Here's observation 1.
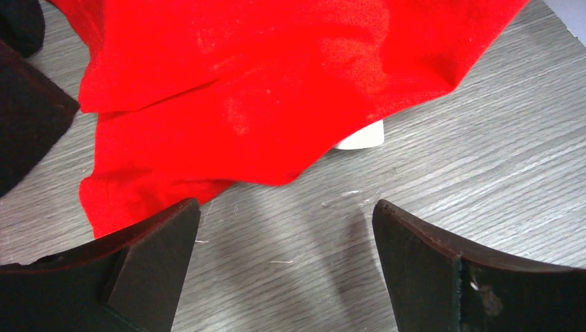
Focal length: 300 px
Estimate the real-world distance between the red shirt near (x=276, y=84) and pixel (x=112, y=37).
0.102m.

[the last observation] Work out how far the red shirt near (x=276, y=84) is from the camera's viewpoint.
0.183m.

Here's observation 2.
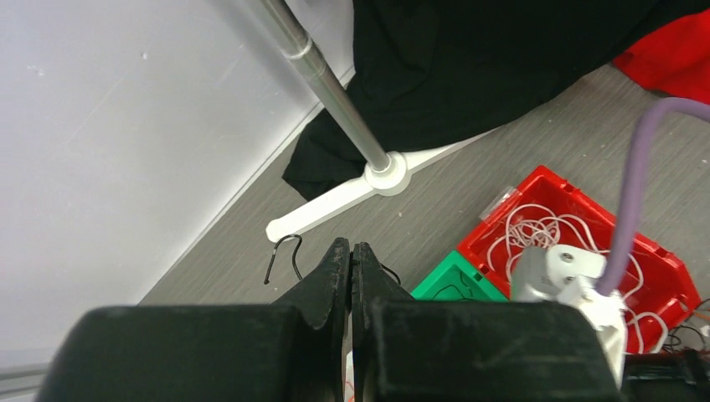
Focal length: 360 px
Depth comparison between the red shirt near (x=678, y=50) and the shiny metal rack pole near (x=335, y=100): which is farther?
The red shirt.

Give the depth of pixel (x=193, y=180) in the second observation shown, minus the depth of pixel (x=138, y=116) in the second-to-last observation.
0.326m.

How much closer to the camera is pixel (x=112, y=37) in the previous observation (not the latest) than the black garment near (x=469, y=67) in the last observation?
0.259m.

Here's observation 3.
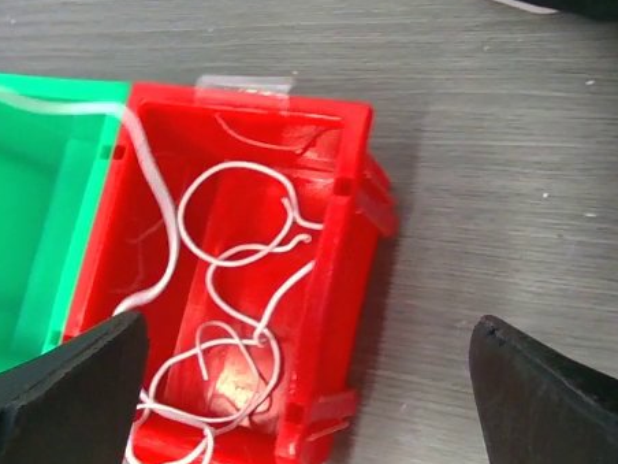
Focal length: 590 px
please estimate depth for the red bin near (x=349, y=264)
0.250m.

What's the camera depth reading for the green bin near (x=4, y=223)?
0.356m.

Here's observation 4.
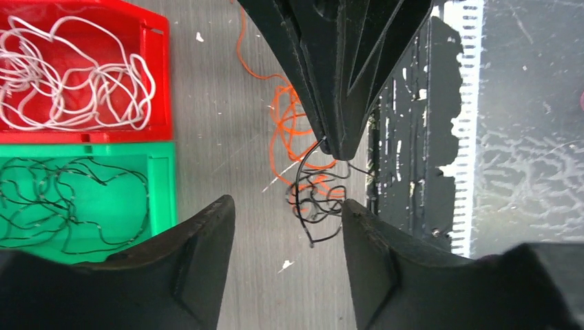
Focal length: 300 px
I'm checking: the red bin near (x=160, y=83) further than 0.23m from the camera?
Yes.

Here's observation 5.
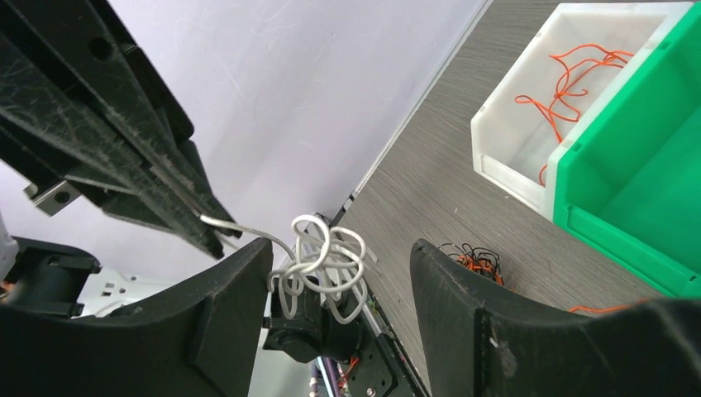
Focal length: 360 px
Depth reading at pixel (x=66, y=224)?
0.620m.

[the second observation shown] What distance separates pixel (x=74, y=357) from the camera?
0.032m.

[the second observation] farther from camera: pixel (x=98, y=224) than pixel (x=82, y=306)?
No.

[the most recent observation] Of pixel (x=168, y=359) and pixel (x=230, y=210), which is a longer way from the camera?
Pixel (x=230, y=210).

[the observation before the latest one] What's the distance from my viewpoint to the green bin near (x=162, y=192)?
0.298m.

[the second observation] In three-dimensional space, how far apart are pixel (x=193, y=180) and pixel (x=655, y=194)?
0.566m.

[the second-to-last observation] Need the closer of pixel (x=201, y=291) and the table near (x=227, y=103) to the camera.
Pixel (x=201, y=291).

